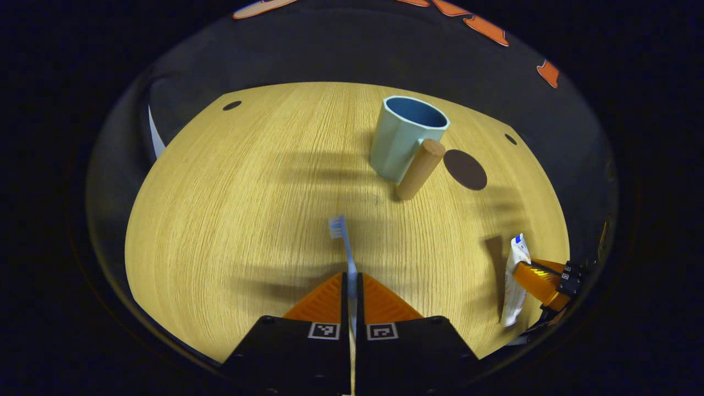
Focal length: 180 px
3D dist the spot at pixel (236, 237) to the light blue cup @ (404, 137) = 23.4 cm
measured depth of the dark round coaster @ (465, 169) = 27.1 cm
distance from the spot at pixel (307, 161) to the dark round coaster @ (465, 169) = 27.7 cm
